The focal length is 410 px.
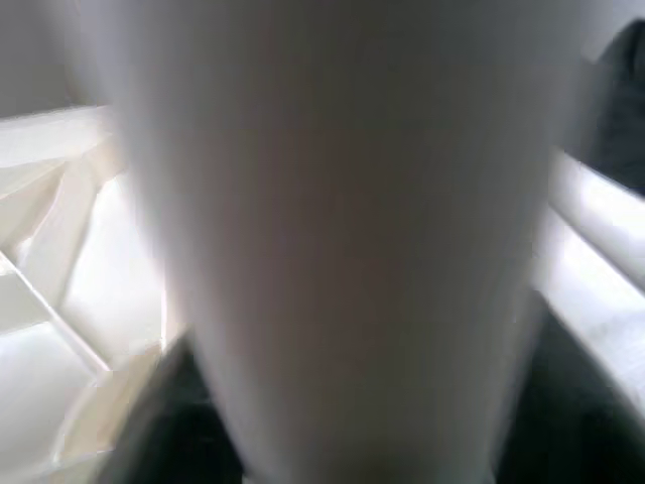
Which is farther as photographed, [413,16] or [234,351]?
[234,351]

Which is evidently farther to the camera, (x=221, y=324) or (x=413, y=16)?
(x=221, y=324)

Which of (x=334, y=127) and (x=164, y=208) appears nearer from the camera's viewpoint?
(x=334, y=127)

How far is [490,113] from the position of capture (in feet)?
0.145

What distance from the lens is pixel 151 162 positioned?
8.3 centimetres

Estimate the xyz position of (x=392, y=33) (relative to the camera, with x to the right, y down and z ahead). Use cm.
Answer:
(0.7, -2.2, 4.3)

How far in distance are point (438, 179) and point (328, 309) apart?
2.2 centimetres

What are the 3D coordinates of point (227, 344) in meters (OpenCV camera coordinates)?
(-0.016, 0.018, 0.067)

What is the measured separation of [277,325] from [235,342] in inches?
0.44

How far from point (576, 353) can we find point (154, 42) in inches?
3.28

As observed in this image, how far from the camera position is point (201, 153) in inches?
2.07

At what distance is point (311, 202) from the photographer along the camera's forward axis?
0.049 metres

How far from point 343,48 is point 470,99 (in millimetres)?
15

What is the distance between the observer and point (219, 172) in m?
0.051

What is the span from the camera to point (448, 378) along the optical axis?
0.197 ft

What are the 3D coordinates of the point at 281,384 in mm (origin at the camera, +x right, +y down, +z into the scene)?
(-6, 22, 62)

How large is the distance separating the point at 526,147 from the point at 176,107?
4.8cm

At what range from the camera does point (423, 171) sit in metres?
0.047

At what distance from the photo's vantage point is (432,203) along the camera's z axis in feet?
0.160

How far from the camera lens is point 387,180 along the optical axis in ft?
0.155
